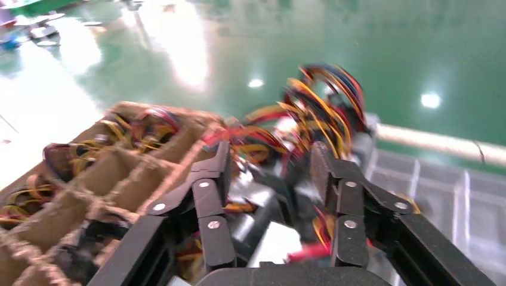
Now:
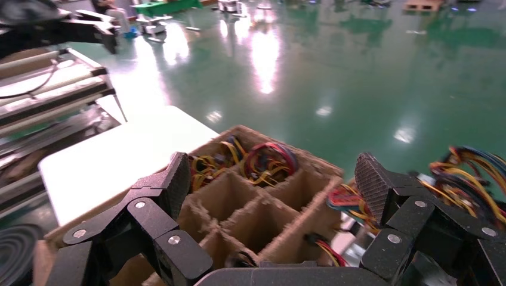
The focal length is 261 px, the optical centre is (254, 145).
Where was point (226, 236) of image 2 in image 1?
[109, 208]
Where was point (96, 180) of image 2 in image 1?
out of view
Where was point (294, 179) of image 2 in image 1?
[181, 138]
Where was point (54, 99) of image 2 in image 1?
out of view
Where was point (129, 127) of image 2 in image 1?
[26, 140]
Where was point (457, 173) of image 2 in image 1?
[295, 85]
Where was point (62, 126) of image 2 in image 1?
out of view
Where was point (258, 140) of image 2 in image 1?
[143, 111]
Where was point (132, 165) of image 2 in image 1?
hidden
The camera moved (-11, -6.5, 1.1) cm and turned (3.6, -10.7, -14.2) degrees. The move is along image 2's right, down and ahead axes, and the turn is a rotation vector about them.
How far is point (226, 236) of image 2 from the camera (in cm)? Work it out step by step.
Match in image 1: (109, 208)
Lens distortion: small
Without the rotation = (109, 208) rotated by (-3.6, 10.7, 14.2) degrees = (154, 190)
Disparity in x = 154 - 226 = -72 px
Pixels from centre = 154 - 254 = -100 px
Depth = (focal length · move right - pixels from centre · move ahead) / disparity = (261 · (-11) - (-100) · 1.1) / (-72) = (-2871 - (-110)) / (-72) = -2761 / (-72) = 38.3 cm
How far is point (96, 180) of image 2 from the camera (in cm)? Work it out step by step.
Match in image 1: out of view, so can't triangulate
Depth by eye ≈ 88.6 cm
